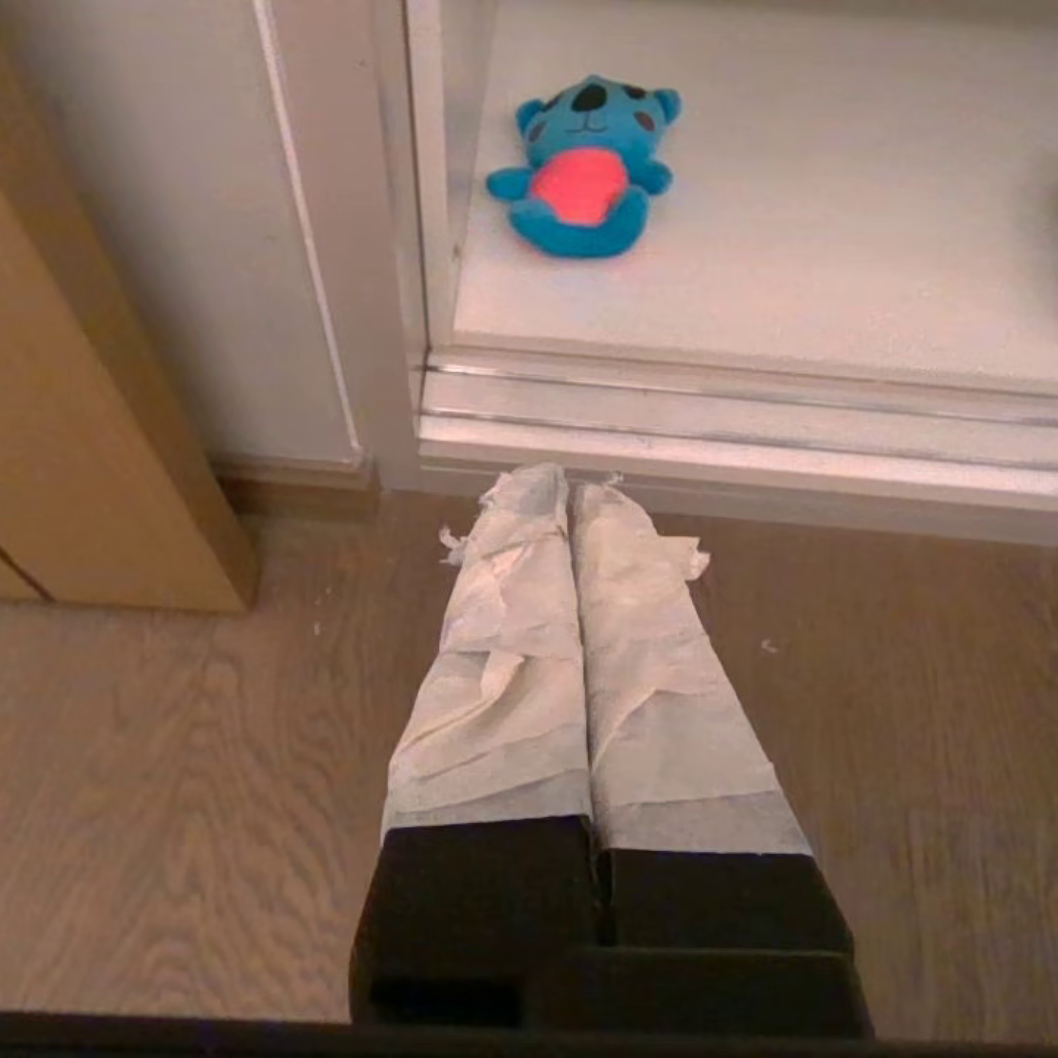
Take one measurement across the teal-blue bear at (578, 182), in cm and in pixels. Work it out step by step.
Actual size ~ 15.2 cm
Edge pixels: (565, 254), (598, 76)
Apparent size = sqrt((598 - 565)**2 + (254 - 76)**2) = 181 px
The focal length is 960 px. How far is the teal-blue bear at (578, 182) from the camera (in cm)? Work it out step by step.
Depth = focal length * actual size / apparent size = 960 * 15.2 / 181 = 80.6 cm
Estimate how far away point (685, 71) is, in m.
0.884
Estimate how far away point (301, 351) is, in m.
0.614
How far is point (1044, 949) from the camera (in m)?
0.645
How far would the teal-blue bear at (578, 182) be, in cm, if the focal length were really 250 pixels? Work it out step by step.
Depth = focal length * actual size / apparent size = 250 * 15.2 / 181 = 21.0 cm
